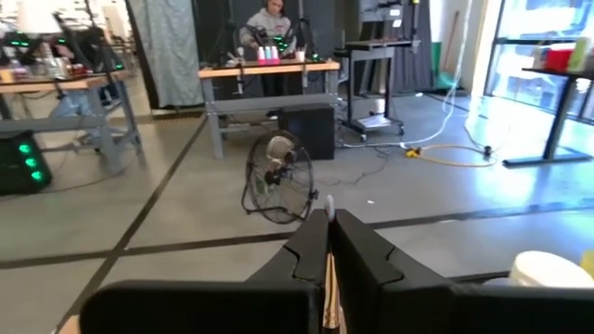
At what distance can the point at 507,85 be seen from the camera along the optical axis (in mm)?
4291

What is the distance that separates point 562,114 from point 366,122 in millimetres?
1631

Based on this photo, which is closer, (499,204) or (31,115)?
(499,204)

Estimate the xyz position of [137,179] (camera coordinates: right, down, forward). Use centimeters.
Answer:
(-141.1, 8.3, 260.3)

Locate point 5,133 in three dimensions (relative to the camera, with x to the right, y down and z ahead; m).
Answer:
(-2.372, -0.297, 2.397)

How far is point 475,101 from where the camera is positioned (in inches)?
170.45

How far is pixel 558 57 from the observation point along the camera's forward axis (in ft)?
6.629

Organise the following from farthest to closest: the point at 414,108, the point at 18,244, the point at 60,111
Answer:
the point at 414,108, the point at 60,111, the point at 18,244

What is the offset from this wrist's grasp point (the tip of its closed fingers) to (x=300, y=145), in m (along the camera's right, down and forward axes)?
(-0.008, -0.159, 1.587)

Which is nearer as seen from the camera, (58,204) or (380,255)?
(380,255)

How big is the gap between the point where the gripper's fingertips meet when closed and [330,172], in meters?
2.440

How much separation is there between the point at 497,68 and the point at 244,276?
4.821 metres

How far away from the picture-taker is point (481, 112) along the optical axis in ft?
12.661

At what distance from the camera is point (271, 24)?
3.459 meters

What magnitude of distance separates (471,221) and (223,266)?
1.491 metres

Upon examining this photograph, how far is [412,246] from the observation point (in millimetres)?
1644

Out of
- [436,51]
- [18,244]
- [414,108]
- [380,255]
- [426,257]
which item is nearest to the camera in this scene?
[380,255]

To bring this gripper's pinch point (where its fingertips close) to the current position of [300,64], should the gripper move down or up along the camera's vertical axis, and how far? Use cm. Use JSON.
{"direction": "up", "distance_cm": 93.0}

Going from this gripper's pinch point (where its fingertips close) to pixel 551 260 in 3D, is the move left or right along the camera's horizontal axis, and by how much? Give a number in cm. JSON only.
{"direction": "right", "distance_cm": 23.1}

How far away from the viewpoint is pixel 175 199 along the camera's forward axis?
2.257 meters

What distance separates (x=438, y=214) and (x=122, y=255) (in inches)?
75.11

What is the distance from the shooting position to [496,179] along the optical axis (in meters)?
2.299

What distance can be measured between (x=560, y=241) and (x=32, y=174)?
12.262ft

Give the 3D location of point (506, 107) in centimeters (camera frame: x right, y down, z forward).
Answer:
(278.6, -84.9, 401.5)

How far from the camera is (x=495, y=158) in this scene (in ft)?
8.674

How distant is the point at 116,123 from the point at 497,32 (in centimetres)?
525.3
